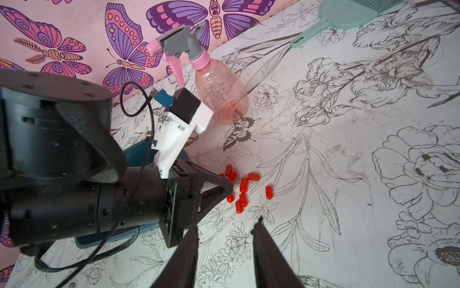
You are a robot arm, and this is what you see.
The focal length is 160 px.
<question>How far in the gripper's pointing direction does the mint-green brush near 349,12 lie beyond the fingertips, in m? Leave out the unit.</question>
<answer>0.325</answer>
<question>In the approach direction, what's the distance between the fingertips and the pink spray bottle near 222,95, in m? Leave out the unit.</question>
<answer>0.219</answer>
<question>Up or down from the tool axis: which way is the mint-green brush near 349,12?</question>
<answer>up</answer>
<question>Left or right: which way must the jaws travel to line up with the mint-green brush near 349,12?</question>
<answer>right</answer>
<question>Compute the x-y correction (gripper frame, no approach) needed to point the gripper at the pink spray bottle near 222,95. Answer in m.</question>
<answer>0.009 left, 0.029 up</answer>
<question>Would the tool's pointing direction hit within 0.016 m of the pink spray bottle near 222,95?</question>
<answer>No</answer>
